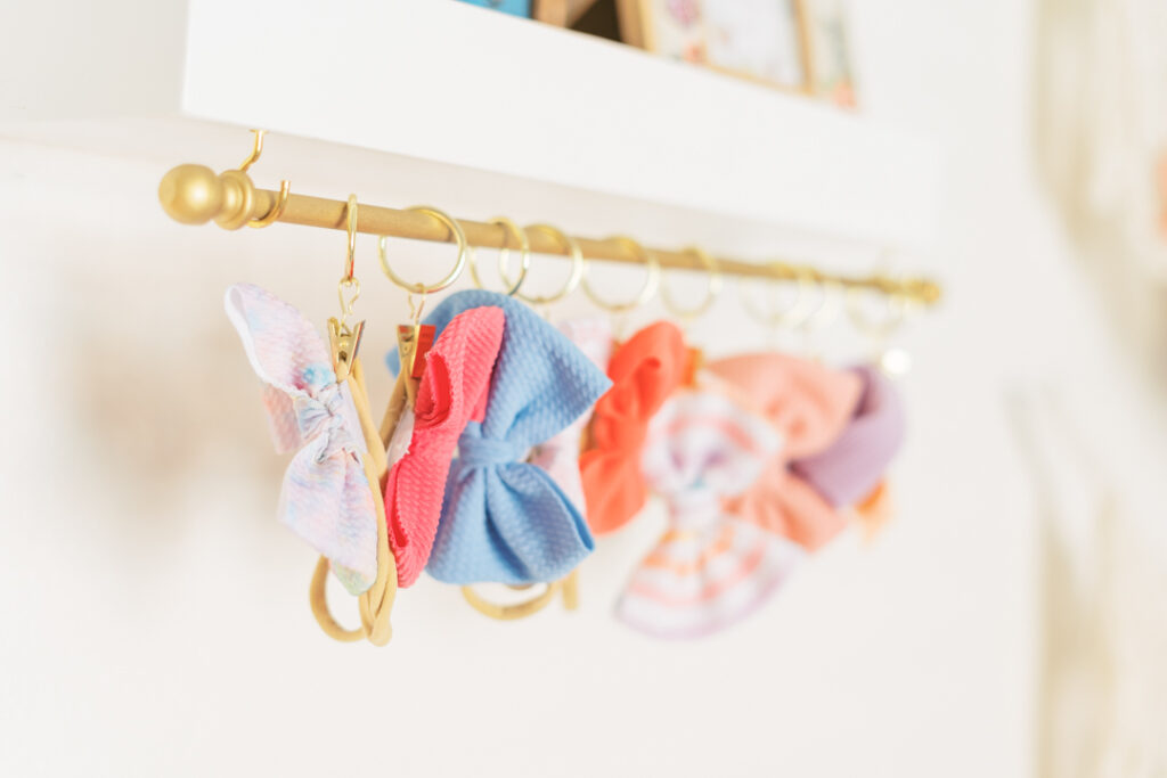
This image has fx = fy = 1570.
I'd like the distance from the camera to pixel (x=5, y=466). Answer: 65.8 cm
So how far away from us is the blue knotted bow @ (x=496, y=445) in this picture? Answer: 67.4 cm
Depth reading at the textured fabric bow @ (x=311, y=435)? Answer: 61.2 cm
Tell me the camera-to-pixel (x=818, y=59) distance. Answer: 90.6 cm
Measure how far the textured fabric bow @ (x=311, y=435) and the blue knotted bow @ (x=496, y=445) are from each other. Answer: 9.2 cm
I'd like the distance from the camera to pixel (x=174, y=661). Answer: 71.0 cm
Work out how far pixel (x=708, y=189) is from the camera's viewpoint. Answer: 77.3 cm
